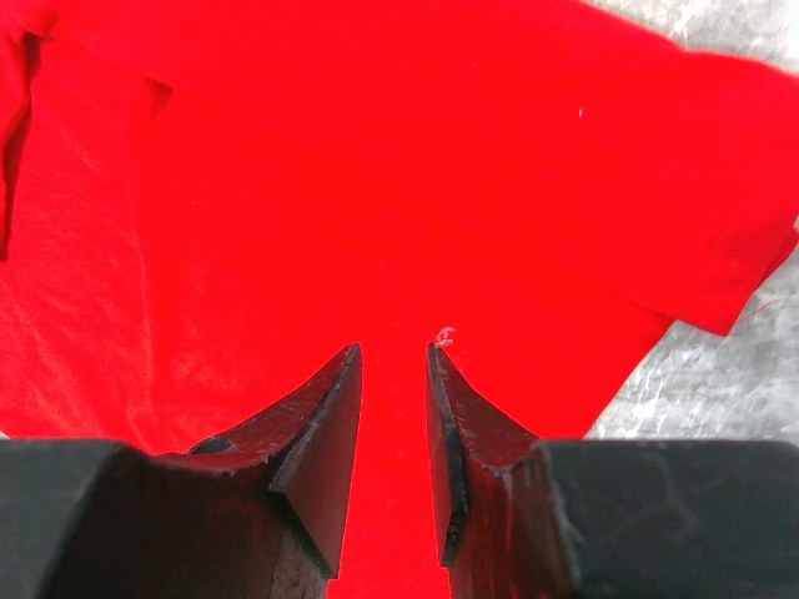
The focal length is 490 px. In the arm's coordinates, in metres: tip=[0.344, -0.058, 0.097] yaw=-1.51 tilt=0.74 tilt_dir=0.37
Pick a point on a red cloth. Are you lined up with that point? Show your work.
Red cloth: at (256, 186)
Going straight down, the gripper lands at: (448, 305)
Error right in the picture ≈ -0.097 m
Error up in the picture ≈ 0.055 m
Picture right, in the arm's axes = (cos(yaw), sin(yaw)) = (cos(-1.51), sin(-1.51)) = (0.061, -0.998)
Picture up, in the arm's axes = (-sin(yaw), cos(yaw)) = (0.998, 0.061)
Move = error right × picture right + error up × picture up = -0.097 × (0.061, -0.998) + 0.055 × (0.998, 0.061) = (0.049, 0.100) m
Target = tip + move = (0.344, -0.058) + (0.049, 0.100) = (0.393, 0.042) m
Length of the move = √(0.049² + 0.100²) = 0.111 m
Lined up (within 0.02 m)? 0.111 ≥ 0.02, so no
